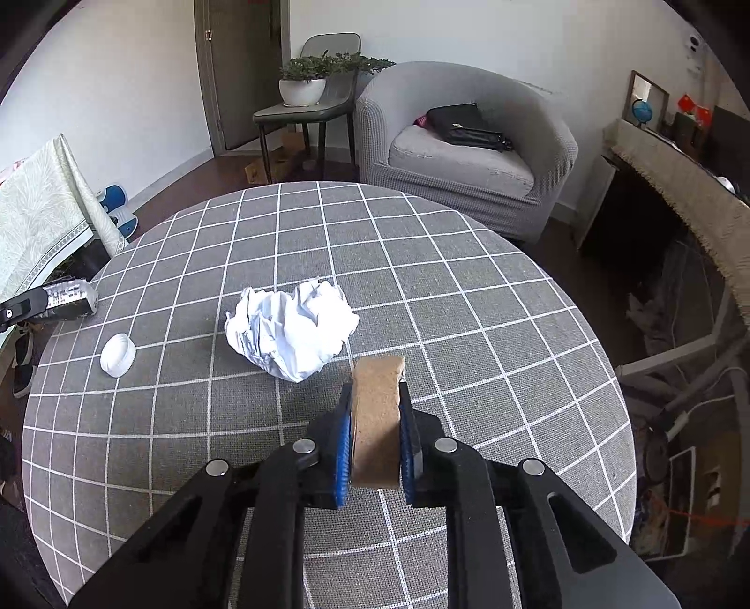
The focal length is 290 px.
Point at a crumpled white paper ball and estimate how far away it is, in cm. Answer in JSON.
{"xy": [291, 333], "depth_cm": 12.3}
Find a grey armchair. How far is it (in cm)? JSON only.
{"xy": [469, 155], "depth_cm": 79.5}
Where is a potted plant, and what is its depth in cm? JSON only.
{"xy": [305, 85], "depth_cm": 95.0}
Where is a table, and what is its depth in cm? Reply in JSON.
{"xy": [469, 291], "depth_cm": 19.1}
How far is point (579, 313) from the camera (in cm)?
18.1
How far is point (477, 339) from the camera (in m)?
0.165
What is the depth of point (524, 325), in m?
0.173
